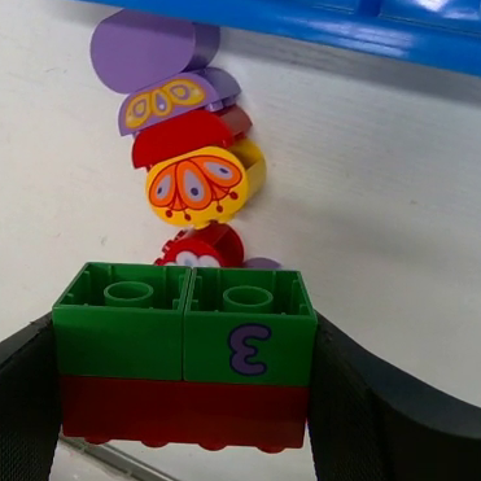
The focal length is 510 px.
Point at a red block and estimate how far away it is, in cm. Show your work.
Position in the image: (215, 416)
Opposite edges: (62, 408), (304, 421)
Size in pixels = √((304 - 62)² + (421 - 408)²) = 242 px
True size ≈ 6.2 cm
Distance = focal length · true size / size in pixels = 510 · 6.2 / 242 = 13.1 cm
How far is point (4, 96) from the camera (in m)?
0.34
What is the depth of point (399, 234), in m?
0.27
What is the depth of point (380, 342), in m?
0.30
